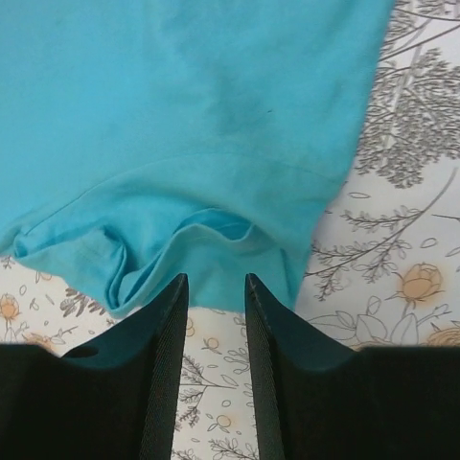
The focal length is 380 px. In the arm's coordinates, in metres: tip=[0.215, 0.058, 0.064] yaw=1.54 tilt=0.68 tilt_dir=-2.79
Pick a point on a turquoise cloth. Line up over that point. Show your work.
Turquoise cloth: at (124, 144)
Going straight down, the gripper lands at: (239, 253)
Gap right in the image ≈ -0.069 m
Gap up in the image ≈ 0.052 m
Image right, in the arm's axes = (cos(yaw), sin(yaw)) = (cos(1.54), sin(1.54)) = (0.031, 1.000)
Image up, in the arm's axes = (-sin(yaw), cos(yaw)) = (-1.000, 0.031)
Move = gap right × image right + gap up × image up = -0.069 × (0.031, 1.000) + 0.052 × (-1.000, 0.031) = (-0.054, -0.067) m
Target = tip + move = (0.215, 0.058) + (-0.054, -0.067) = (0.161, -0.009) m
Length of the move = √((-0.054)² + (-0.067)²) = 0.086 m
Lined up before the move (within 0.02 m)? 0.086 ≥ 0.02, so no
